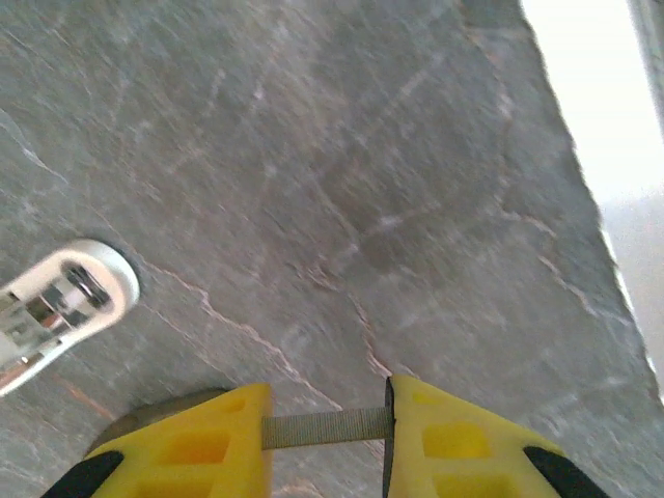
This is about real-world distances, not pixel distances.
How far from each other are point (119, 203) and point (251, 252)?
0.041 meters

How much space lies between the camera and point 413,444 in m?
0.063

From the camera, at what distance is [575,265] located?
98 mm

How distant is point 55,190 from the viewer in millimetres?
119

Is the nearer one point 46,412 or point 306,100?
point 306,100

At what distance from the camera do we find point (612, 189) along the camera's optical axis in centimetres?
8.6

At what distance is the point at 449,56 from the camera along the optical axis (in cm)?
8.3

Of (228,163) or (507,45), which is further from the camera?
(228,163)

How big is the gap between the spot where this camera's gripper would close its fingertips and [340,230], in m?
0.042

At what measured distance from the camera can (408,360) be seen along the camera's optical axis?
0.401 feet

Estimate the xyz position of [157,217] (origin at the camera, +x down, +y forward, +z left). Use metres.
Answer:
(-0.009, 0.116, 0.048)

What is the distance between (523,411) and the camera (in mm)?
123

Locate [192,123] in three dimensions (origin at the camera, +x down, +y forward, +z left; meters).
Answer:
(-0.031, 0.101, 0.033)

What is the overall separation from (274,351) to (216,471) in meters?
0.074

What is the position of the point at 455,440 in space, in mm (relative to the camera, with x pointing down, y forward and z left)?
(33, 71, -23)

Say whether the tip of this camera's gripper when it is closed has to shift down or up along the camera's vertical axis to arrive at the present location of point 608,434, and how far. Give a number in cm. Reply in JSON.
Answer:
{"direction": "down", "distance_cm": 2.0}

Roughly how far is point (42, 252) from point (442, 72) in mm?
131

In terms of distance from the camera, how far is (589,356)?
109 millimetres

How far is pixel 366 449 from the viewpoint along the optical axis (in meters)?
0.146

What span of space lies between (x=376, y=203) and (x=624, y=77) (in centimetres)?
5.5

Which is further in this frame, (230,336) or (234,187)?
(230,336)

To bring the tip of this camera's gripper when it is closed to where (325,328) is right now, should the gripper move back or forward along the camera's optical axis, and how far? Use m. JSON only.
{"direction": "forward", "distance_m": 0.029}

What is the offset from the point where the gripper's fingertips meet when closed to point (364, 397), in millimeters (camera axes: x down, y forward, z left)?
(14, 40, -11)

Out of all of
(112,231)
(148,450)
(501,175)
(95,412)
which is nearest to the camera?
(148,450)

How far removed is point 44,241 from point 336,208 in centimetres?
9.6

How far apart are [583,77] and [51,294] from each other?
0.148 metres

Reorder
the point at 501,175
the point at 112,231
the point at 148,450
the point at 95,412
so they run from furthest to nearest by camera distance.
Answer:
the point at 95,412, the point at 112,231, the point at 501,175, the point at 148,450
